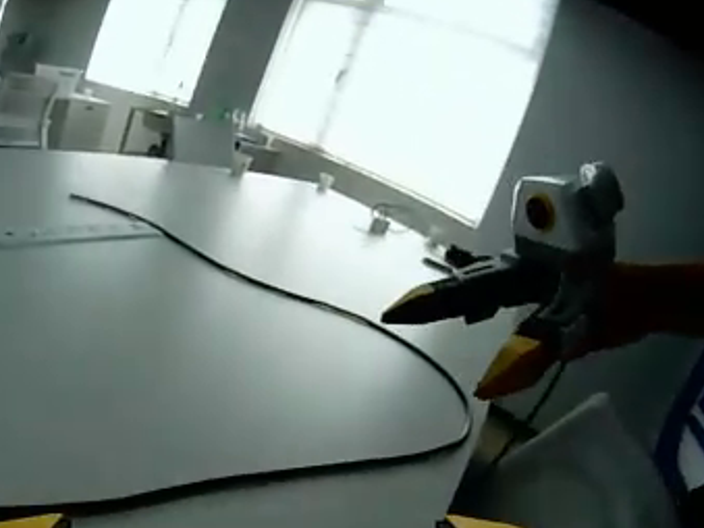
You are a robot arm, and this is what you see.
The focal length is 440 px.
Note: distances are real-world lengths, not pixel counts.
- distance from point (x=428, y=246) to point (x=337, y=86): 1.65 metres
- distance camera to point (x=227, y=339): 0.47 metres
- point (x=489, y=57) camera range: 2.52 metres
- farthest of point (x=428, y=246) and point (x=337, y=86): point (x=337, y=86)
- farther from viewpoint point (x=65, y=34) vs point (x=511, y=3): point (x=65, y=34)
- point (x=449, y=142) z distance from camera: 2.70 metres
